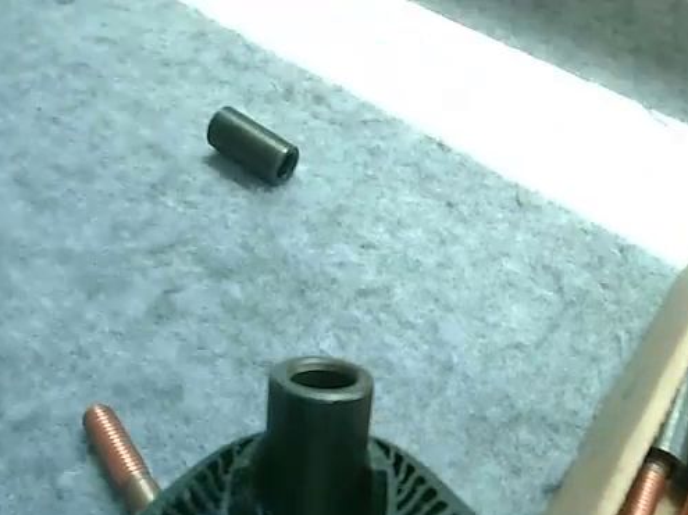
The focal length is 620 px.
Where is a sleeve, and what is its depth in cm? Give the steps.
Location: (317, 446)
Edge pixels: (255, 464), (370, 464)
Apparent size = 370 - 255 = 115 px
Actual size ≈ 2.1 cm
Distance from the camera = focal length · actual size / apparent size = 620 · 2.1 / 115 = 11.3 cm
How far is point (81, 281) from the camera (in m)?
0.221
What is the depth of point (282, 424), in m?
0.108
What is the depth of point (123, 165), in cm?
25.1
